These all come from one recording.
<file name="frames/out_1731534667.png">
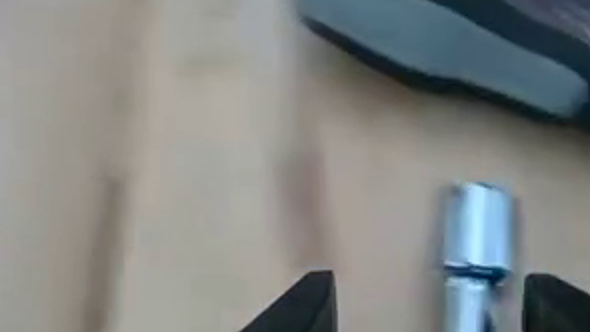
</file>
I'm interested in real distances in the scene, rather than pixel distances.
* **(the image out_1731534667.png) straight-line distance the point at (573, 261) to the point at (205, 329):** 7.4 centimetres
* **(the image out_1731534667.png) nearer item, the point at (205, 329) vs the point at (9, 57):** the point at (205, 329)
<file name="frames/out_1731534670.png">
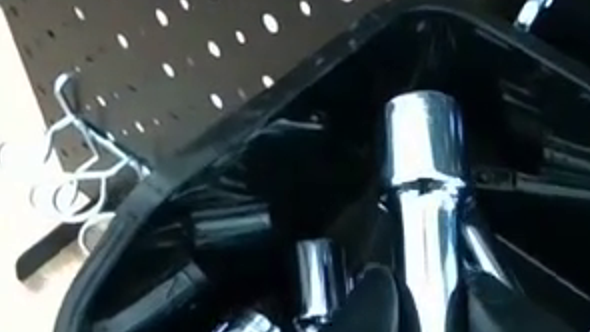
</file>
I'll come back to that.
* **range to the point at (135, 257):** 10.9 centimetres
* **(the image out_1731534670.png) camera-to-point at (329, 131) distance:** 13.7 centimetres
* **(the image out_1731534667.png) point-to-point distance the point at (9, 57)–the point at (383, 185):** 10.6 centimetres
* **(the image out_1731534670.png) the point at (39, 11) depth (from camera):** 29.6 centimetres
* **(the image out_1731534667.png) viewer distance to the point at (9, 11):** 19.3 centimetres
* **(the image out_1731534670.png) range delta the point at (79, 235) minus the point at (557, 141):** 29.2 centimetres
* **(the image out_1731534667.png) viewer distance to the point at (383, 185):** 14.2 centimetres
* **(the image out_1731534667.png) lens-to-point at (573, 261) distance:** 12.5 centimetres
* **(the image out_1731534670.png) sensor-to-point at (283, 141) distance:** 12.7 centimetres
